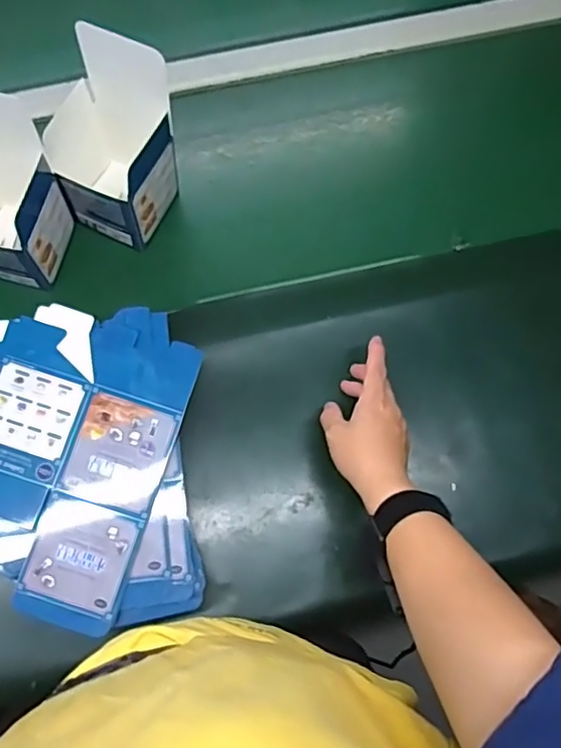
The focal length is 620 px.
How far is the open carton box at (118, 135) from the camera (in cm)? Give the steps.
Endpoints: (109, 30), (111, 239)
Real size ≈ 19.5 cm
Apparent size = √((111 − 109)² + (239 − 30)²) = 209 px
Depth = focal length × real size ÷ apparent size = 620 × 19.5 ÷ 209 = 57.8 cm
